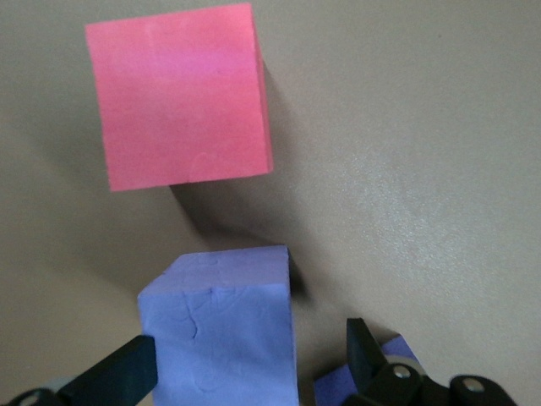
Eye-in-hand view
Viewing this photo on a small screen that starts at the top and scrolls down, which of the purple block @ x=220, y=330 or the red block @ x=177, y=93 comes into view last?

the purple block

Which half, bottom or top, does the red block @ x=177, y=93 occupy after the frame is given a three-quarter turn clockwise?

bottom

